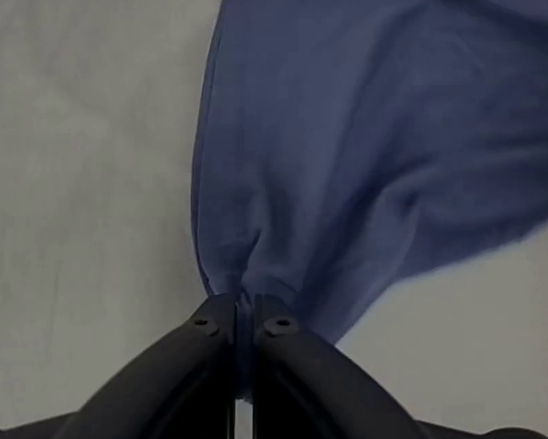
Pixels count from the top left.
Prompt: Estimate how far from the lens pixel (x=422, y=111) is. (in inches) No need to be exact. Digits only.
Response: 10

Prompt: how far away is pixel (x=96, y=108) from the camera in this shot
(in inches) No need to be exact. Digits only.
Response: 11

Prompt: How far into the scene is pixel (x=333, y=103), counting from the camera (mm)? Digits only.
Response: 258

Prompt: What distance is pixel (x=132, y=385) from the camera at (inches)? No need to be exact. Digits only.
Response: 3

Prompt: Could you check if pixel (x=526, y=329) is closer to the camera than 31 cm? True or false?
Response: true

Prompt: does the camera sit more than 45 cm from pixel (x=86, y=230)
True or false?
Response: false

